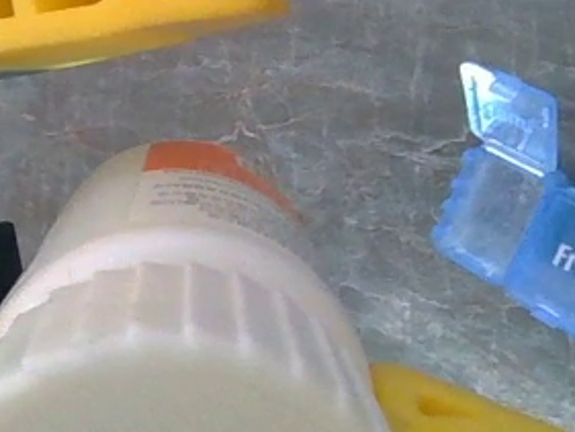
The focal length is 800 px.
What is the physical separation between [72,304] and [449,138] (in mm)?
237

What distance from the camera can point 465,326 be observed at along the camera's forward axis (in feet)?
0.98

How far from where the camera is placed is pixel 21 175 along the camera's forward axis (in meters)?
0.47

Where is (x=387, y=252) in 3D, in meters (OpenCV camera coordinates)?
(0.037, 0.013, 0.314)

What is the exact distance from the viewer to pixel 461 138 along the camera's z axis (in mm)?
288

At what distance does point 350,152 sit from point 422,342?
7.5 centimetres

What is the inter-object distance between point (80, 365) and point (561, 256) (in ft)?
0.69

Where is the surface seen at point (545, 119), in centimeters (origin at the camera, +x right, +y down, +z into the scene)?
(6.9, -2.7, 22.6)

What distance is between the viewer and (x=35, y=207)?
46.0cm

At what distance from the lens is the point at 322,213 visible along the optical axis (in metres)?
0.33

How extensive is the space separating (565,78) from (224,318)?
8.78 inches

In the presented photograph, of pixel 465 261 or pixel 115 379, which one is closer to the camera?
pixel 115 379

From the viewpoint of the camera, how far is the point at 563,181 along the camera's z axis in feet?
0.84

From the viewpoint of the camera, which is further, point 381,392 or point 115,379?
point 381,392

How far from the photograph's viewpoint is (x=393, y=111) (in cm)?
30.3

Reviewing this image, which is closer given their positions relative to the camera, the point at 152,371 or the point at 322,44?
the point at 152,371

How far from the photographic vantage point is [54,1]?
10.3 centimetres
